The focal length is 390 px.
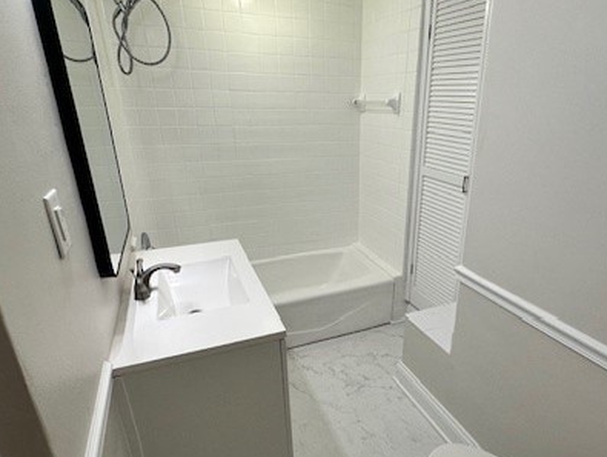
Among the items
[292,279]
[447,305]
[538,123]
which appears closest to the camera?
[538,123]

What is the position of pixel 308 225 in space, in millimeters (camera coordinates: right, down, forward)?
(64, -10, 2979)

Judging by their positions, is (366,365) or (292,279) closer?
(366,365)

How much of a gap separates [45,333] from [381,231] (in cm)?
232

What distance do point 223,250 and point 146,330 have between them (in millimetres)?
630

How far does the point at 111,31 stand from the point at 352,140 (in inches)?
60.3

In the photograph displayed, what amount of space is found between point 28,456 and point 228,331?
571 mm

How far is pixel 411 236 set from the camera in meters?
2.45

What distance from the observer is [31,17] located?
89 centimetres

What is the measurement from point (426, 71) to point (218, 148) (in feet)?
4.44

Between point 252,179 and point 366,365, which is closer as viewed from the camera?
point 366,365

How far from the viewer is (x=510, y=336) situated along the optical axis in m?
1.19

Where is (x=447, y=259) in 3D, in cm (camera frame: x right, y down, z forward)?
(83, 18, 212)

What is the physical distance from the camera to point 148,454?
3.64 feet

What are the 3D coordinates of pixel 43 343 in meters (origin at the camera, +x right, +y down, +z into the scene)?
(-0.40, 0.18, 0.66)

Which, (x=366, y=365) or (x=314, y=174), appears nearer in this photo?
(x=366, y=365)

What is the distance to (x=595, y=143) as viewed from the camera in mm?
896

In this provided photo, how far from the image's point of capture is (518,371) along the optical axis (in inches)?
46.2

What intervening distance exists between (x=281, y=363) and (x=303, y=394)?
0.97 metres

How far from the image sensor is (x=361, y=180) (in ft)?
9.70

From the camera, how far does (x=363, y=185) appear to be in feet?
9.66

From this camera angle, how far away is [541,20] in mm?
1025

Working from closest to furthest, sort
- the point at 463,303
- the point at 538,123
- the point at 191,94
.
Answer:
the point at 538,123 < the point at 463,303 < the point at 191,94
